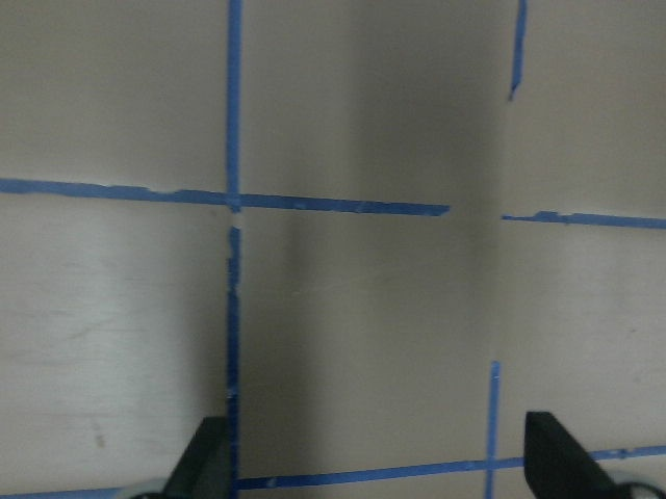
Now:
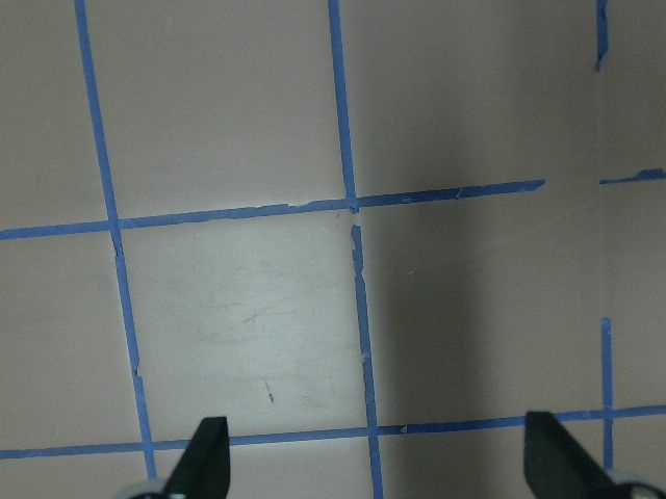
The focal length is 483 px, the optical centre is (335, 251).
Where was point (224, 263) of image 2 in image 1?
[52, 257]
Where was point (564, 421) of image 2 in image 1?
[448, 471]
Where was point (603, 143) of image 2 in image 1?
[508, 176]
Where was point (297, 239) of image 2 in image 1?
[158, 237]
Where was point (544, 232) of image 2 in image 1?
[444, 262]
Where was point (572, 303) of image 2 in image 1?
[465, 341]
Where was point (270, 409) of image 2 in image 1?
[97, 456]
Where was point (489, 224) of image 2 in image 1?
[389, 246]
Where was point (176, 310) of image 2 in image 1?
out of view
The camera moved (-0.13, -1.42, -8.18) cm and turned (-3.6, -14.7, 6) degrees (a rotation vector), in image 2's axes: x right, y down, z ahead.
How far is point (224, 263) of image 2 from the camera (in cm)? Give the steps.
Same point in image 1: (52, 257)
Lens distortion: small
With the camera's turn undone = (52, 257) rotated by (3.6, 14.7, -6) degrees = (200, 248)
Parallax in x = 200 - 224 = -24 px
Pixels from centre = 200 - 335 = -135 px
Depth = (focal length · move right - pixels from centre · move ahead) / parallax = (483 · (-0.13) - (-135) · (-8.18)) / (-24) = (-62.79 - 1104.3) / (-24) = -1167.09 / (-24) = 48.6 cm
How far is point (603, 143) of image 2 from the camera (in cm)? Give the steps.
Same point in image 1: (508, 176)
Lens distortion: small
With the camera's turn undone = (508, 176) rotated by (3.6, 14.7, -6) degrees = (657, 104)
Parallax in x = 657 - 603 = 54 px
Pixels from centre = 657 - 335 = 322 px
Depth = (focal length · move right - pixels from centre · move ahead) / parallax = (483 · (-0.13) - 322 · (-8.18)) / 54 = (-62.79 - (-2633.96)) / 54 = 2571.17 / 54 = 47.6 cm
